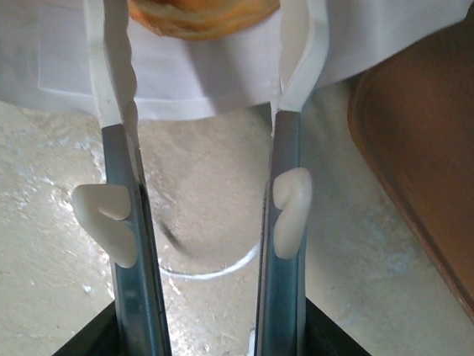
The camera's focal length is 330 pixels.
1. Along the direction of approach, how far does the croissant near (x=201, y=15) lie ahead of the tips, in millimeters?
116
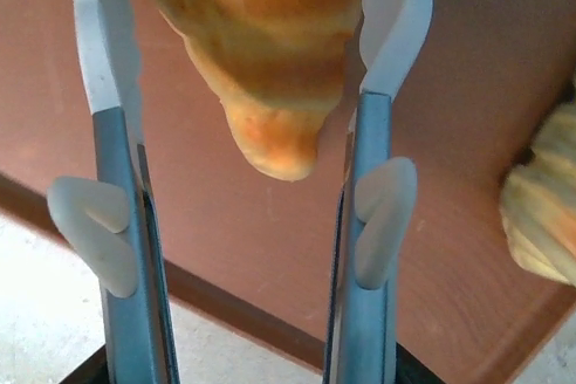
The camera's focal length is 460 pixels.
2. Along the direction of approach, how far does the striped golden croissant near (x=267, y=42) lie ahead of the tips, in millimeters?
73
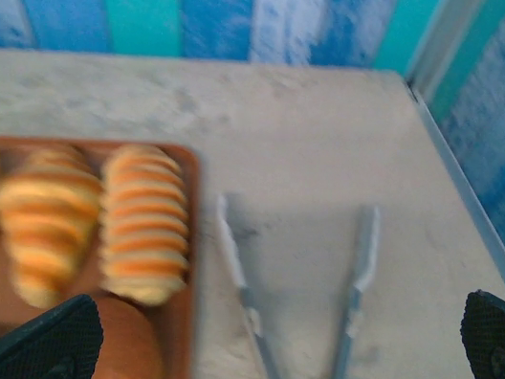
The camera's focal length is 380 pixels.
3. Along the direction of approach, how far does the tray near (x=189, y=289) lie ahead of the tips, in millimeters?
154
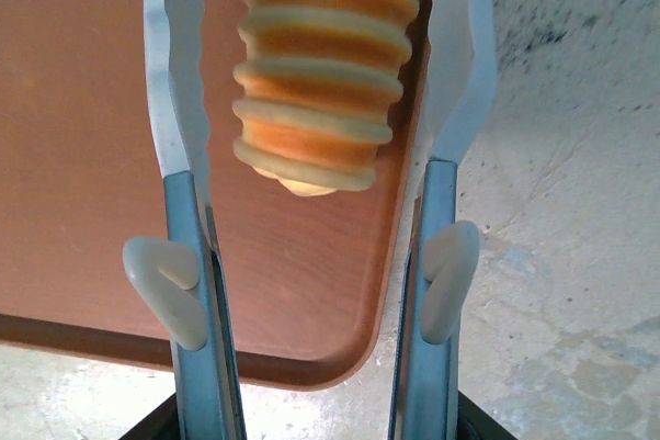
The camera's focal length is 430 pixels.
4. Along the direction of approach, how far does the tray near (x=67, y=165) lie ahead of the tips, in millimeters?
123
